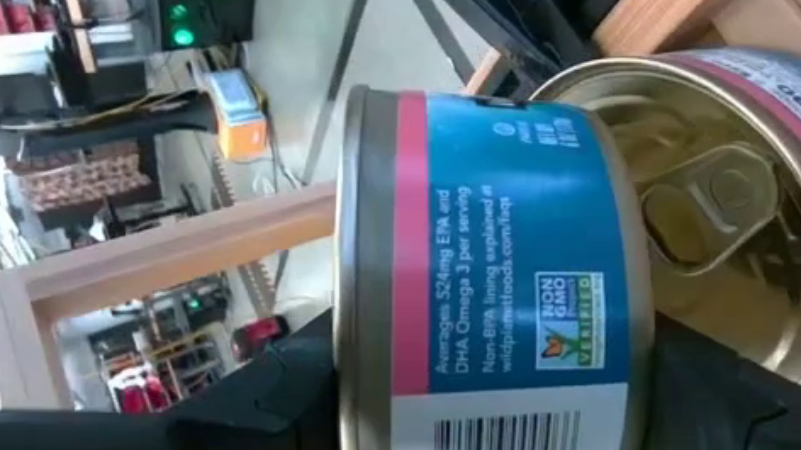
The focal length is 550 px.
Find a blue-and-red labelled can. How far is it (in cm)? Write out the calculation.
Position in the image: (494, 323)
Endpoints: (337, 303), (652, 309)
Span in pixels = √((652 - 337)² + (309 - 303)²) = 315 px
Actual span ≈ 4.5 cm
Distance from the camera = focal length · actual span / span in pixels = 550 · 4.5 / 315 = 7.9 cm
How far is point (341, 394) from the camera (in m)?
0.07
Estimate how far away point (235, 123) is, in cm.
311.6
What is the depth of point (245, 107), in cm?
317.4
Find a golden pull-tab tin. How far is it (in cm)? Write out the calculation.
Position in the image: (708, 201)
Endpoints: (689, 159), (734, 251)
Span in pixels = √((734 - 689)² + (251 - 159)²) = 102 px
Actual span ≈ 2.0 cm
Distance from the camera = focal length · actual span / span in pixels = 550 · 2.0 / 102 = 10.8 cm
